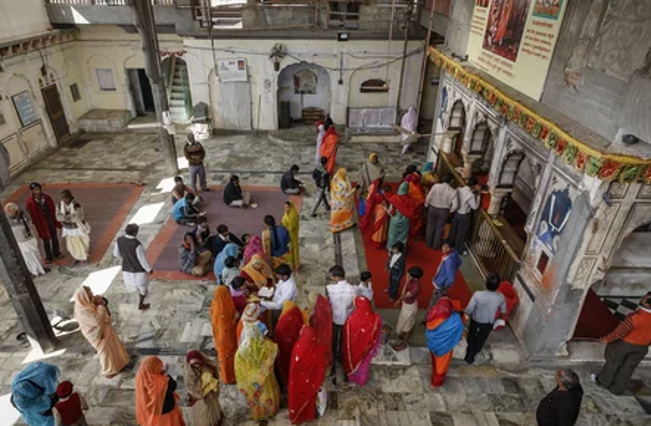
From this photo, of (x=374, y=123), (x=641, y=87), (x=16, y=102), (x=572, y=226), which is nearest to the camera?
(x=641, y=87)

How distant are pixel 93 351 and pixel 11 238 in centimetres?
196

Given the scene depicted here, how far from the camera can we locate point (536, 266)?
6379 millimetres

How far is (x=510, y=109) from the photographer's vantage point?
6718mm

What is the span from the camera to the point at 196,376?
449 centimetres

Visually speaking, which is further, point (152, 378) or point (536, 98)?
point (536, 98)

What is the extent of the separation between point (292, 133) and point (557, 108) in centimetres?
1025

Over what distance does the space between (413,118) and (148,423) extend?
454 inches

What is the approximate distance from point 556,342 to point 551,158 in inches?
101

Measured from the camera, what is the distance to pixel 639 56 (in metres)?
4.41

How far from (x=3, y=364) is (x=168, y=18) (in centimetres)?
1127

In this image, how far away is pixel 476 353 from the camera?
245 inches

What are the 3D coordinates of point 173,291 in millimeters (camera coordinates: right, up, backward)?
(-2703, -1385, -7536)

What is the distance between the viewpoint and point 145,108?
17.3 metres

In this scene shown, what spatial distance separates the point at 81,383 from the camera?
18.6ft

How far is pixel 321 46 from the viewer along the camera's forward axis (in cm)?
1428

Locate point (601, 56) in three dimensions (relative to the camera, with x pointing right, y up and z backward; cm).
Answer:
(307, 173, -499)

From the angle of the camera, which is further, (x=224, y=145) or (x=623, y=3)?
(x=224, y=145)

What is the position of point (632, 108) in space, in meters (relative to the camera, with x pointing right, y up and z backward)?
(3.08, 1.05, -4.50)

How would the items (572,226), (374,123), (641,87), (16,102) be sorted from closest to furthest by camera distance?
1. (641,87)
2. (572,226)
3. (16,102)
4. (374,123)

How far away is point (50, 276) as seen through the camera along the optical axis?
787 centimetres

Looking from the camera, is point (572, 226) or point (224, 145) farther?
point (224, 145)

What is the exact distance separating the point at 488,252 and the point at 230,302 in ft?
17.2
